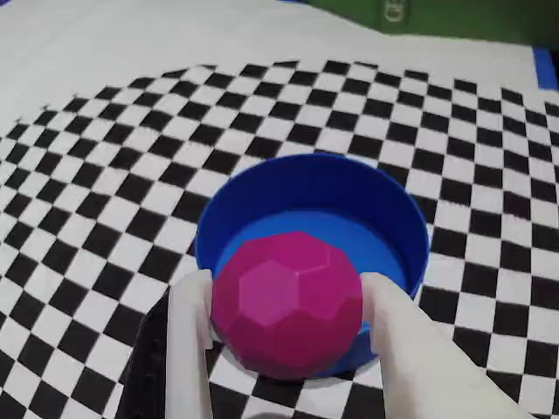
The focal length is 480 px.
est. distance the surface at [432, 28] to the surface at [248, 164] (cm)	22.9
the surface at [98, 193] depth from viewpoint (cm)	26.4
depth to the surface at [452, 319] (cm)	21.8
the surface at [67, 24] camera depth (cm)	42.3
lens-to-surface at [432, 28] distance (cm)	39.5
